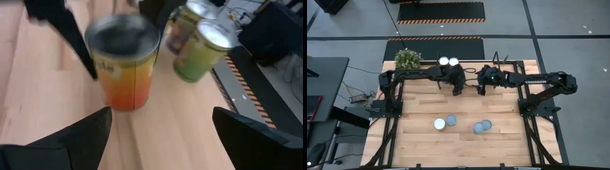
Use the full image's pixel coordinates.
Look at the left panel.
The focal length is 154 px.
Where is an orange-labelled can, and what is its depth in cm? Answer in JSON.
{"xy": [124, 66], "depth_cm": 13.7}
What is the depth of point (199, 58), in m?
0.26
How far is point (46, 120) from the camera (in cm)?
23.6
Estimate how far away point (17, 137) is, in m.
0.21
